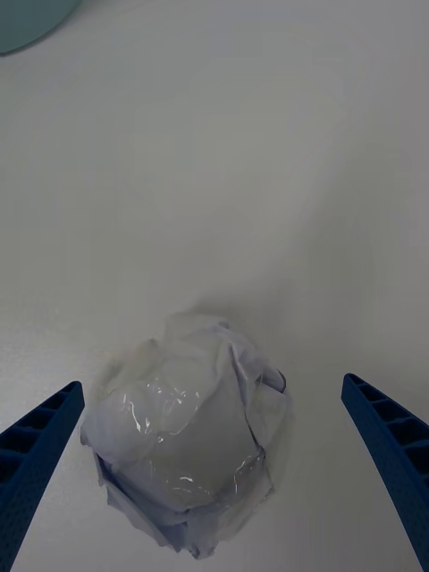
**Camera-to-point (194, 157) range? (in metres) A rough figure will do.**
Approximately 0.18 metres.

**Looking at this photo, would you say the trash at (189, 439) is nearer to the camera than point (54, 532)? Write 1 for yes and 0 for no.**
1

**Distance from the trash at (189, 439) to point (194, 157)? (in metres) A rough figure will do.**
Approximately 0.14 metres.

